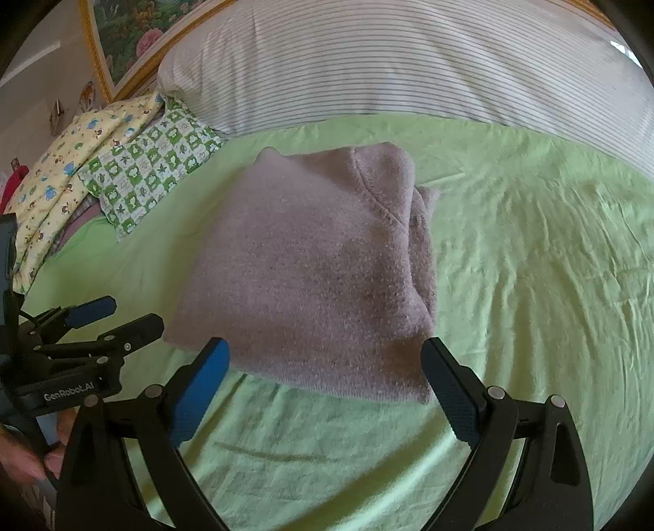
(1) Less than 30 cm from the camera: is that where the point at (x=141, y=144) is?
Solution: No.
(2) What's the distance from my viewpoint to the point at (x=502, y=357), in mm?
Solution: That's 156 mm.
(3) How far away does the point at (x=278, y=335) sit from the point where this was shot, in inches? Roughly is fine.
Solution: 6 in.
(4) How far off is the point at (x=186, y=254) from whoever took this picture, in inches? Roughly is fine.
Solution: Depth: 12 in.
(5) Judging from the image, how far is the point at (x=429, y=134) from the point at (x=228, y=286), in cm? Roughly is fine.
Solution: approx 38 cm
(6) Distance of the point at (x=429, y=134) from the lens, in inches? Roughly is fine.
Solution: 14 in, roughly.
